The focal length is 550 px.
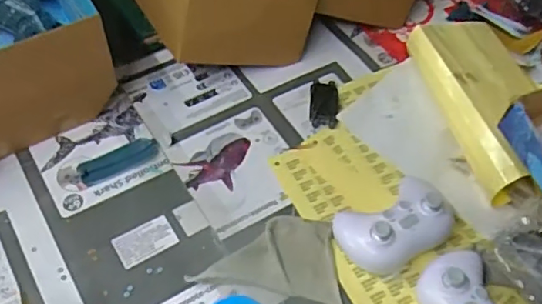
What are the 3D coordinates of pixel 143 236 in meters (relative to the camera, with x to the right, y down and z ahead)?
(-0.123, 0.082, 0.532)

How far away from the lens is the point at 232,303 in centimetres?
38.6

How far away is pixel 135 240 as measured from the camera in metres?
0.53

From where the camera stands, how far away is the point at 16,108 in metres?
0.57

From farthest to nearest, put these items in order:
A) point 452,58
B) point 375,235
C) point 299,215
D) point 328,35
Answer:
point 328,35, point 452,58, point 299,215, point 375,235

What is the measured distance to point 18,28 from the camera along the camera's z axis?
636 mm

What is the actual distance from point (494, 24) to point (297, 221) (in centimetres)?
40.8

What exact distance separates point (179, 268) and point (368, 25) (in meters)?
0.42

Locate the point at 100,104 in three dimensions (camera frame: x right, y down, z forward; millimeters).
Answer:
(-192, -54, 623)

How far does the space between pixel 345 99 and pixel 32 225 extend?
36.2 centimetres

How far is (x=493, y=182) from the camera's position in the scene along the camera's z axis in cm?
54.7

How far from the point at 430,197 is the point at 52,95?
0.40m

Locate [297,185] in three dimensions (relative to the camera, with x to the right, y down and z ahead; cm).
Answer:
(2.8, 3.5, 57.1)

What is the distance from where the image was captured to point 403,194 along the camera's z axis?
53.8 cm

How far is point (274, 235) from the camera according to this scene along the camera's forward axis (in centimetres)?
53.0

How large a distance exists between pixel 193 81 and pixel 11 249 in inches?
10.85

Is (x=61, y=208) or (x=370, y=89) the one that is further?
(x=370, y=89)

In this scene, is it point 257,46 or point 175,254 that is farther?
point 257,46

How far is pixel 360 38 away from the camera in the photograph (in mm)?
724

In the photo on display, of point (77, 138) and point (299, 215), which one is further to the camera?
point (77, 138)

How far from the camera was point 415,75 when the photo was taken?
25.70 inches

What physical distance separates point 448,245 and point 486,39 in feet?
0.87

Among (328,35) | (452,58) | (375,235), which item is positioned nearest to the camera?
(375,235)
